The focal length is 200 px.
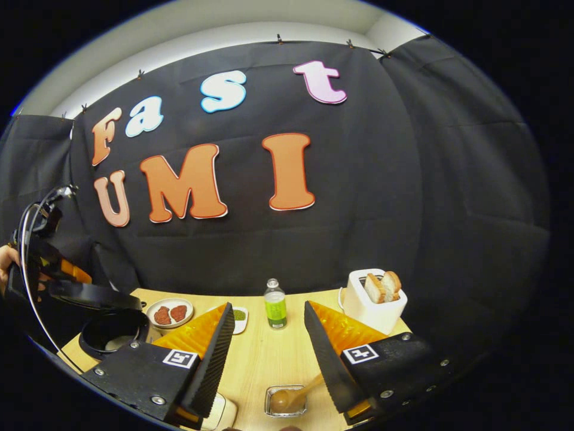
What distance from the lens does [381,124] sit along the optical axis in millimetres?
640

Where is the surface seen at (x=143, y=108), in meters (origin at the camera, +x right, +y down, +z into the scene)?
(-0.623, -0.564, 0.544)

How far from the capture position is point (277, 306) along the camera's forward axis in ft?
1.55

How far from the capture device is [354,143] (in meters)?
0.66

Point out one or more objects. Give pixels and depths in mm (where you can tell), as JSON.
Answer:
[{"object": "white toaster", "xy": [373, 299], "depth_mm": 411}, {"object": "wooden table", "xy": [262, 353], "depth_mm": 393}, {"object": "black rice cooker", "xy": [112, 335]}, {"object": "green bottle", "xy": [274, 305], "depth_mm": 470}, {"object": "wooden spoon", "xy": [292, 395]}, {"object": "small glass dish", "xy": [271, 408]}]

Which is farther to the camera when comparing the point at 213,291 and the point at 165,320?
the point at 213,291

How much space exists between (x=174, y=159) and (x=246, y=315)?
0.72 m

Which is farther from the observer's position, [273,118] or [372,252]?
[372,252]

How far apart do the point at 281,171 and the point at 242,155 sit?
0.519 feet

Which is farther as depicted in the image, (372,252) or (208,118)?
(372,252)

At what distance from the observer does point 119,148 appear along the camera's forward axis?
58.7cm

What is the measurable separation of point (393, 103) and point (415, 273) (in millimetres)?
862

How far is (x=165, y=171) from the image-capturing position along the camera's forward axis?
63.3 centimetres

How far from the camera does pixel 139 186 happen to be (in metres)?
0.64

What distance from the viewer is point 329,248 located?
0.72 metres

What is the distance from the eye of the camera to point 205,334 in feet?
0.30

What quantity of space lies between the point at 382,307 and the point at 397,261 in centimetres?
46.6

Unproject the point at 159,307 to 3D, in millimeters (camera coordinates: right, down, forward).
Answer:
(-499, 426, 559)
